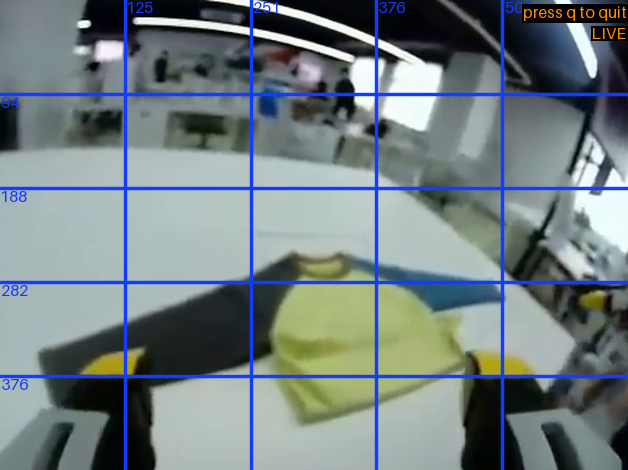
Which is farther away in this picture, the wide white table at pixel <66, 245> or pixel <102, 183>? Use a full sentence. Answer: Of the wide white table at pixel <66, 245> and pixel <102, 183>, the more distant from the viewpoint is pixel <102, 183>.
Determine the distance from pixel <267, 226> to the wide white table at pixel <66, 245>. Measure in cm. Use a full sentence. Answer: The distance separating pixel <267, 226> and the wide white table at pixel <66, 245> is roughly 44 centimeters.
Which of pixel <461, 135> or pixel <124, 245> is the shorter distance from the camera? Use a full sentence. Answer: Between pixel <461, 135> and pixel <124, 245>, the one closer to the camera is pixel <124, 245>.
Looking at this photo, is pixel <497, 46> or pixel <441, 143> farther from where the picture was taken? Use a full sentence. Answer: Ranking pixel <497, 46> and pixel <441, 143> by depth, the farther comes out as pixel <441, 143>.
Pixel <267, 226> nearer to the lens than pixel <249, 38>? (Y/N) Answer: Y.
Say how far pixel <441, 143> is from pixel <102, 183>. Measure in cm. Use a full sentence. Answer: A straight line from pixel <441, 143> to pixel <102, 183> would be 443 centimeters long.
